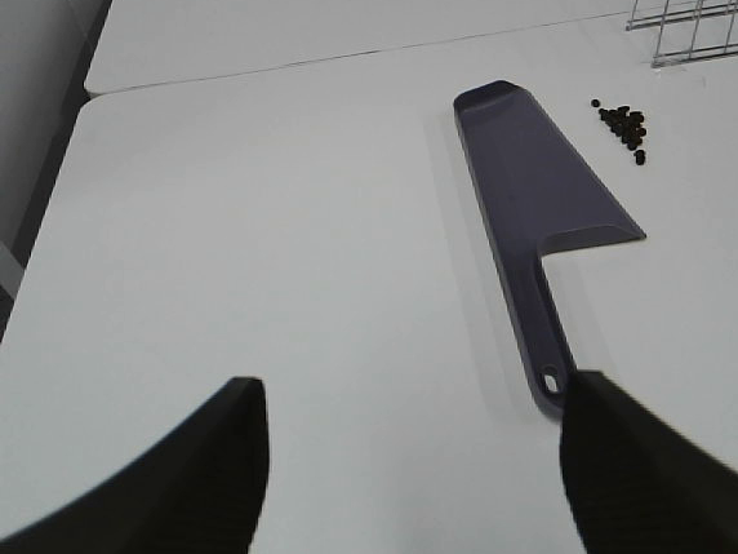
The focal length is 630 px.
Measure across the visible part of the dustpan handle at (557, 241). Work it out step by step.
Real span: about 10.7 cm
Opposite edges: (494, 259), (634, 220)
Span in the image = sqrt((634 - 494)^2 + (259 - 220)^2) = 145 px
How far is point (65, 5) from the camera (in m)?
0.789
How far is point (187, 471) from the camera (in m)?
0.084
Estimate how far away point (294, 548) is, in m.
0.339
